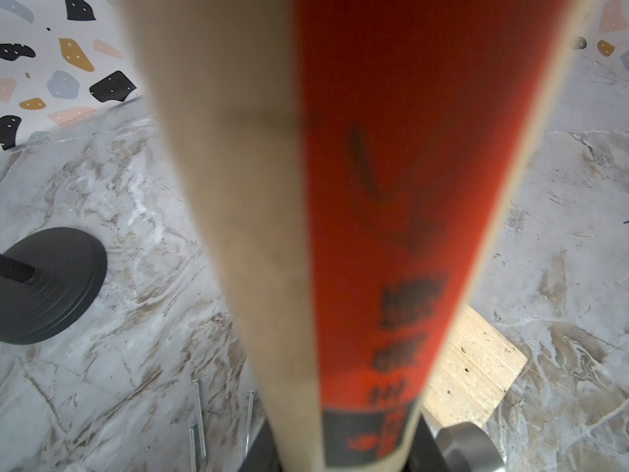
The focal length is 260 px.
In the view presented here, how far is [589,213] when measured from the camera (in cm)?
26.8

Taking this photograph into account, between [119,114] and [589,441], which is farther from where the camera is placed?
[119,114]

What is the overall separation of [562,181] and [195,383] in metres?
0.427

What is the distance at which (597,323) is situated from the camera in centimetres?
21.9

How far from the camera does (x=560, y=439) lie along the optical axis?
0.610 feet

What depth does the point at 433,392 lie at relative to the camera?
6.91 inches

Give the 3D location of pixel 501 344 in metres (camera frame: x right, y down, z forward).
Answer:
(0.138, 0.075, 0.185)

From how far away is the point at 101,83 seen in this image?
1.373ft

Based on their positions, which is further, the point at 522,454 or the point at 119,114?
the point at 119,114

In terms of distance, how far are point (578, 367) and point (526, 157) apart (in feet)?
0.719

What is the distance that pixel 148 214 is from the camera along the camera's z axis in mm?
312

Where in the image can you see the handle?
(366, 203)

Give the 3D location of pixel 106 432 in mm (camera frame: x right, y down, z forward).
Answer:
(-166, 148, 218)

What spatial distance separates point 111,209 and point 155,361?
17.9 centimetres

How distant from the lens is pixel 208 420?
0.215 metres

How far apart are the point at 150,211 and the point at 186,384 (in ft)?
0.605

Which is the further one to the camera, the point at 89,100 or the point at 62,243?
the point at 89,100

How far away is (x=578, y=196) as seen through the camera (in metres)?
0.278
